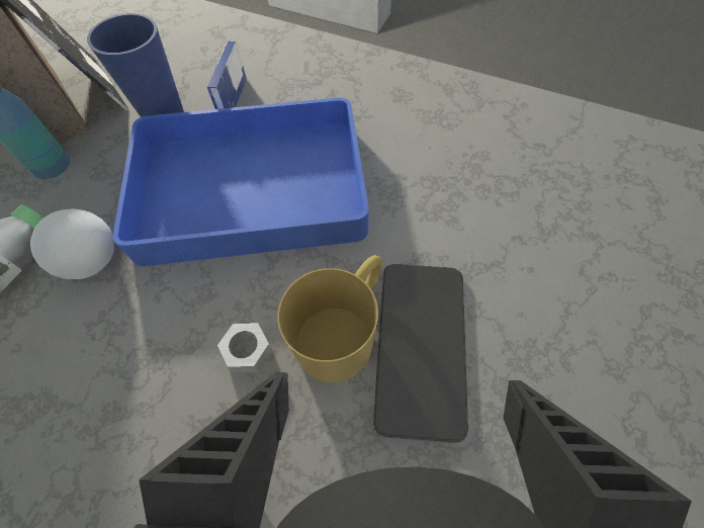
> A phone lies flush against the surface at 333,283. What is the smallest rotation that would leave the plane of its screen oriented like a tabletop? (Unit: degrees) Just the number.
87
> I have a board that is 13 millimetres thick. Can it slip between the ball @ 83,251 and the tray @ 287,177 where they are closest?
No.
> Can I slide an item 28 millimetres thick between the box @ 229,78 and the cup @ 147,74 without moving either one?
Yes.
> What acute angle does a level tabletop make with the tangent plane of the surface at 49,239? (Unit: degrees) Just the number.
24
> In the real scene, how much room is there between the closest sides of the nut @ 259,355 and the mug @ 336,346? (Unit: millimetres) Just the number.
20
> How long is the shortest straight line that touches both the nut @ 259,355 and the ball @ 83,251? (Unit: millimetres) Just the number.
142
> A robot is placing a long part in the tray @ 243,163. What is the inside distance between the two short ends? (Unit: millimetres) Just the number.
234
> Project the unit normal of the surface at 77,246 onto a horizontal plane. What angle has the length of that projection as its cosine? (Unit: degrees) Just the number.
40
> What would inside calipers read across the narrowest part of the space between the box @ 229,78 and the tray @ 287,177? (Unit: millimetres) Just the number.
18
